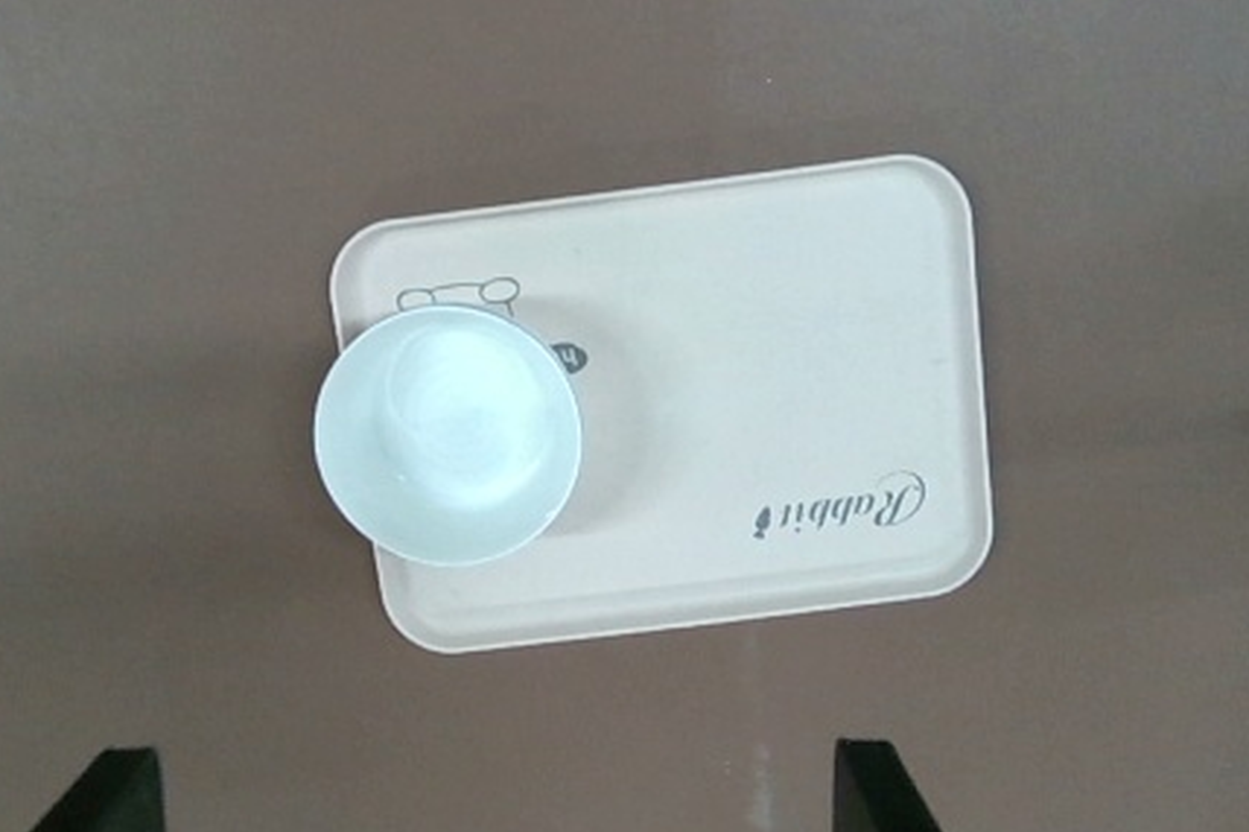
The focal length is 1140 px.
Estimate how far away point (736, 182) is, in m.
0.533
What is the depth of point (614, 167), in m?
0.535
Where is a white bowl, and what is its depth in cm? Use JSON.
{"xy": [445, 418], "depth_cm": 54.0}
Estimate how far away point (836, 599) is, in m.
0.569
